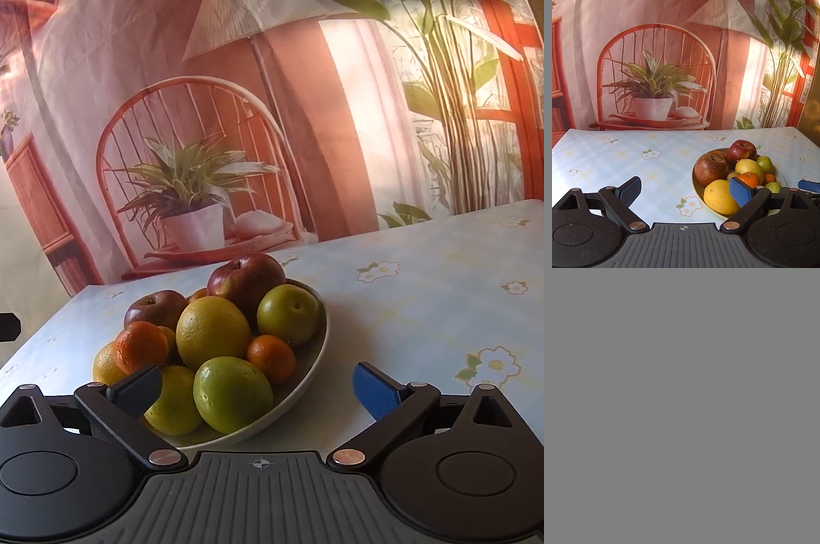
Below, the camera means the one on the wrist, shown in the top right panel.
**Question:** Can you tell me whether the spot at (564, 168) or the spot at (690, 94) is closer to the camera?
(A) the spot at (690, 94)
(B) the spot at (564, 168)
**Answer:** B

**Question:** What's the distance to the lemon seen at (718, 197) from the camera position?
(A) 18 inches
(B) 8 inches
**Answer:** B

**Question:** Distance from the lemon seen at (718, 197) to the spot at (609, 45)?
(A) 9 inches
(B) 39 inches
(C) 19 inches
(D) 81 inches
**Answer:** C

**Question:** Could you check if the mandarin seen at (749, 178) is closer to the camera than 10 inches?
(A) Yes
(B) No
**Answer:** A

